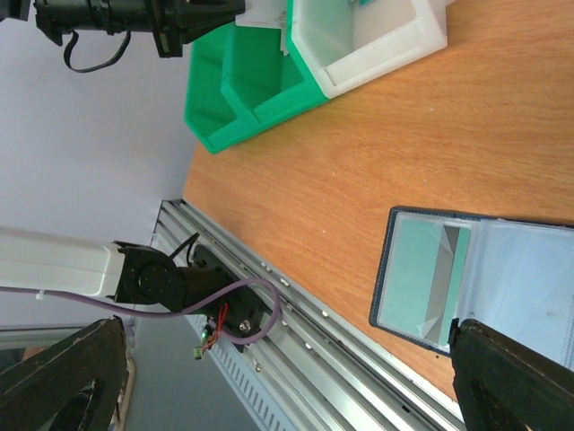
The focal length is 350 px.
Operator: What's the z-distance of the white bin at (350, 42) from the camera? [cm] No need to be exact.
Robot: 37 cm
Operator: Tell me the horizontal and vertical moves to align the end effector with the white bin. [cm] No need to be exact.
Robot: Right: 6 cm; up: 7 cm
